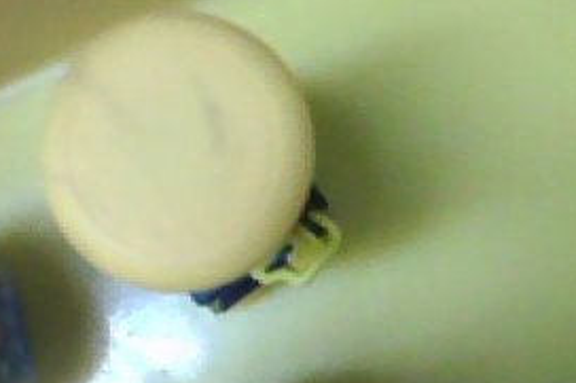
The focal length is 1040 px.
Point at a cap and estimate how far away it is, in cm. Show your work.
Position in the image: (178, 128)
Edges: (178, 11), (178, 288)
Span in the image = 288 - 11 = 277 px
Real span ≈ 3.9 cm
Depth = focal length × real span / span in the image = 1040 × 3.9 / 277 = 14.6 cm
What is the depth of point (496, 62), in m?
0.214
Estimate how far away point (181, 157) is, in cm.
14.5
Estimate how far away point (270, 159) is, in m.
0.145
